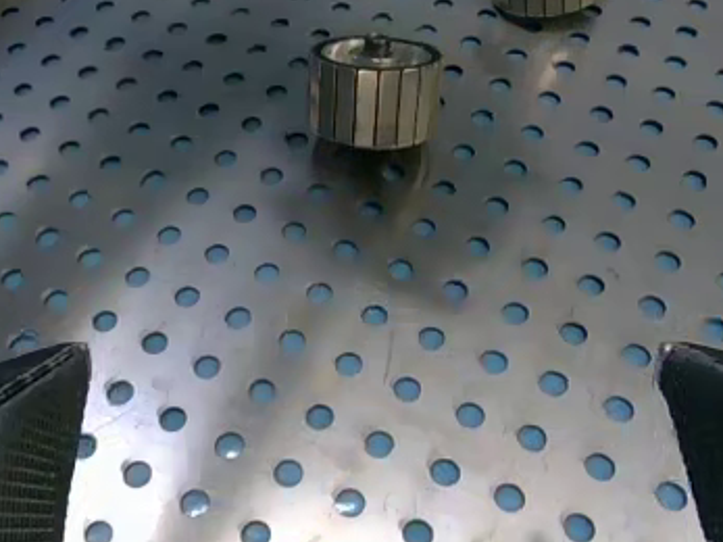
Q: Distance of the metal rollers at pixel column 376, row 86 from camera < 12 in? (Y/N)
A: Y
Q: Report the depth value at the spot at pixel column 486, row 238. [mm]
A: around 220 mm
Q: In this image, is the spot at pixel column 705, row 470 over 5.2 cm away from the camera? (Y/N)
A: Y
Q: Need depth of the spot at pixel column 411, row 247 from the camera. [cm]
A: around 22 cm
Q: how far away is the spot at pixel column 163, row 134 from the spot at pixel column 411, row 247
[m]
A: around 0.08 m
